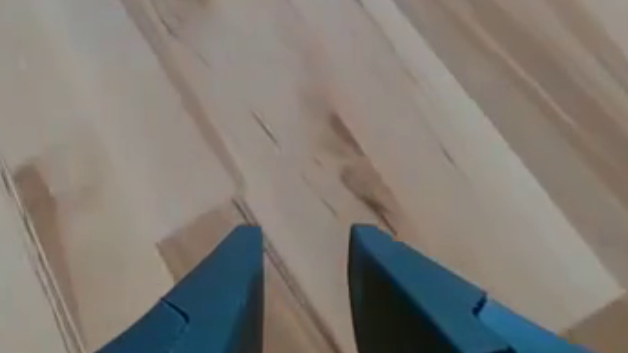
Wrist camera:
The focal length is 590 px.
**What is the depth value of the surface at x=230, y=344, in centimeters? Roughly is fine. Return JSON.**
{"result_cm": 6}

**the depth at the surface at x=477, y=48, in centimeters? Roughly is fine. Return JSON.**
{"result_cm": 23}

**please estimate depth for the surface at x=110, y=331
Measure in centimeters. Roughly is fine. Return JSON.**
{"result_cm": 23}

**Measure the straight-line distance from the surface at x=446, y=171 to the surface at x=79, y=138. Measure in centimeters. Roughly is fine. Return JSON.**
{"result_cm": 15}

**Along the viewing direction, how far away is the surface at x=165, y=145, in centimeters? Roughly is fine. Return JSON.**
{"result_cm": 24}

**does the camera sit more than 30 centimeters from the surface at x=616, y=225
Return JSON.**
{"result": false}

